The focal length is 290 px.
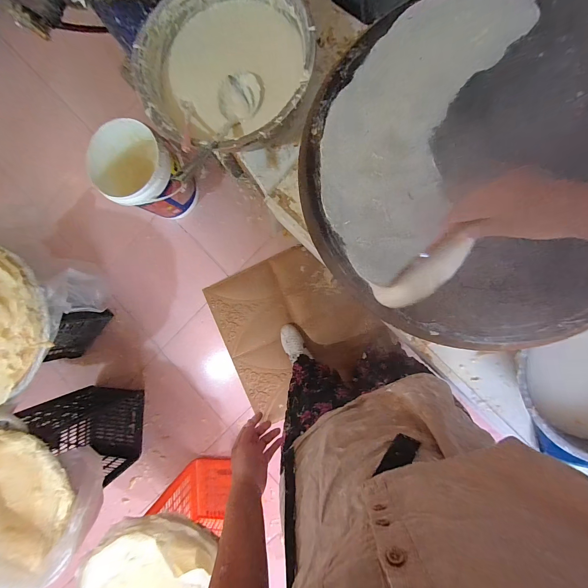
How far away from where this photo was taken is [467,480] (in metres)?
0.29

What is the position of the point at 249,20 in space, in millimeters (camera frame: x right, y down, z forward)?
(-107, -657, 691)

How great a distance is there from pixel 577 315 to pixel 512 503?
303mm

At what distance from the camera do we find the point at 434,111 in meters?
0.42

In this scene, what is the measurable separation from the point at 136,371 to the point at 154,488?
26.85 inches

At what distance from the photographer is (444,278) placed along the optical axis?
410 millimetres

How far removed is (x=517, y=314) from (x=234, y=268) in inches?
50.91

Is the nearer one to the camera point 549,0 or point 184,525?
point 549,0

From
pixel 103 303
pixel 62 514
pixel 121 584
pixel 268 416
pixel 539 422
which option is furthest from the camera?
pixel 103 303

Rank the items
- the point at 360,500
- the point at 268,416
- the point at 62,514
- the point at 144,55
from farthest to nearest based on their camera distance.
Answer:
the point at 268,416 > the point at 62,514 > the point at 144,55 > the point at 360,500

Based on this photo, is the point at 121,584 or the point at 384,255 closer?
the point at 384,255

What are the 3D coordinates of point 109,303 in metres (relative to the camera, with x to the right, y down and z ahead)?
(-1.013, 0.049, 1.574)

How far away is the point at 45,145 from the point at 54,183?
0.713 feet

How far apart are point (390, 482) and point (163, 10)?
39.97 inches

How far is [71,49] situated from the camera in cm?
133.6

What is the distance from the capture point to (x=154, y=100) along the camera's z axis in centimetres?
66.8

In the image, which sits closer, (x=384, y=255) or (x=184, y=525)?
(x=384, y=255)

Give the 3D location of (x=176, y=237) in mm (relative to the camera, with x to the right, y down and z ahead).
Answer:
(-590, -286, 1440)

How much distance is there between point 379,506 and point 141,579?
34.33 inches

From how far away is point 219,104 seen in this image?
713mm

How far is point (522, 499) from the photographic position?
9.31 inches

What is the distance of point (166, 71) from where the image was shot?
28.17 inches

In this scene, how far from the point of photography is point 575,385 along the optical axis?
2.180 feet
